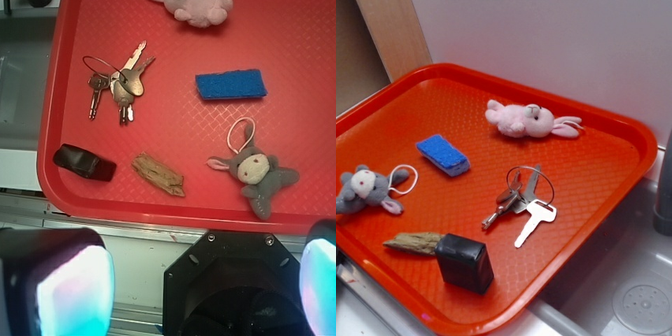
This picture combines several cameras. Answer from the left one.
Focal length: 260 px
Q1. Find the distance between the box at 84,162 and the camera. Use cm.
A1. Somewhere near 24.1 cm.

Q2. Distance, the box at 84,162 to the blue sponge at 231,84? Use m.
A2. They're about 0.165 m apart.

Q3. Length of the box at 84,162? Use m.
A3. 0.061 m, roughly.

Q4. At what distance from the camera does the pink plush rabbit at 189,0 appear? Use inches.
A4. Its depth is about 10.6 in.

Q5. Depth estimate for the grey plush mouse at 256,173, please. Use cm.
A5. I'd say 24.1 cm.

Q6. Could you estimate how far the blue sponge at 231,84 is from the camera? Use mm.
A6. I'd estimate 270 mm.

